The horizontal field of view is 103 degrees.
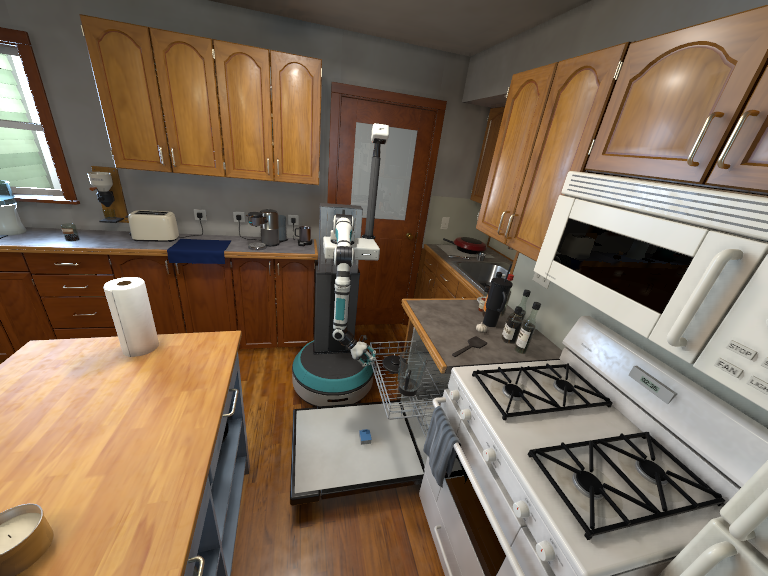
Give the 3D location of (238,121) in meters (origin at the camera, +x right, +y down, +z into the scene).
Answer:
(-0.912, -1.043, 1.934)

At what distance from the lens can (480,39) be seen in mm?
1998

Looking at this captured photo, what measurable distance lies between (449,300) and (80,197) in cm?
268.0

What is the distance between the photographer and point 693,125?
75.4cm

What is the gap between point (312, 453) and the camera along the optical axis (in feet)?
5.53

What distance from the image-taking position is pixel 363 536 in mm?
1500

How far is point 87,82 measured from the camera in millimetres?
1949

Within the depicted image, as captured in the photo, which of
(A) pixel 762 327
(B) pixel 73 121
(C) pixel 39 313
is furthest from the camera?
(C) pixel 39 313

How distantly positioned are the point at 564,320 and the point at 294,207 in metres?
2.10

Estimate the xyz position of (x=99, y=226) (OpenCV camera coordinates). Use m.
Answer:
(-2.121, -0.458, 2.301)

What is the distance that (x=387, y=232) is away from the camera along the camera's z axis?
2839mm

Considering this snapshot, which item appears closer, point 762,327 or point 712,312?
point 762,327

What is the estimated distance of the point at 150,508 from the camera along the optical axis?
72.1cm

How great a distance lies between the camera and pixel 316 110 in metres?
2.00

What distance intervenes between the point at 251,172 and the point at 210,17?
3.157 feet

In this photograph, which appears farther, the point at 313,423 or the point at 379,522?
the point at 313,423

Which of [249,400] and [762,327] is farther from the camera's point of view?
[249,400]

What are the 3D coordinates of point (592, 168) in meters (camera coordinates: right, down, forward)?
(0.686, -0.393, 1.015)

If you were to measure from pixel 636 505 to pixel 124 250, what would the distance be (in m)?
2.82

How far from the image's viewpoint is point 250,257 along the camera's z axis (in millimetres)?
2255

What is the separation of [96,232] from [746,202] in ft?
10.78

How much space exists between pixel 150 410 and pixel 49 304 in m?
2.00

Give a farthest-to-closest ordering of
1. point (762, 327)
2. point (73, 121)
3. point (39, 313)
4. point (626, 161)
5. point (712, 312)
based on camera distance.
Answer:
point (39, 313)
point (73, 121)
point (626, 161)
point (712, 312)
point (762, 327)
